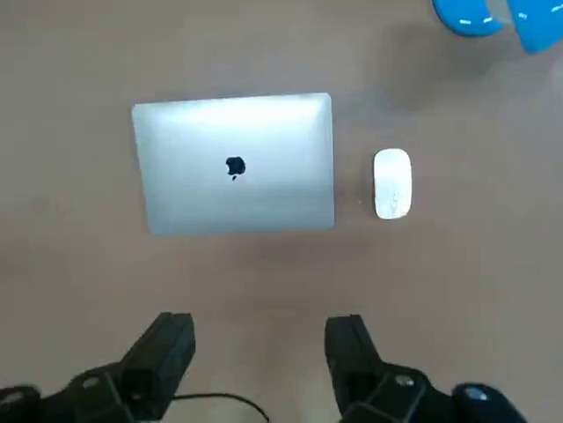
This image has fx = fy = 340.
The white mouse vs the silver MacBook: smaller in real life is the white mouse.
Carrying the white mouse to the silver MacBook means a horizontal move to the left in the frame.
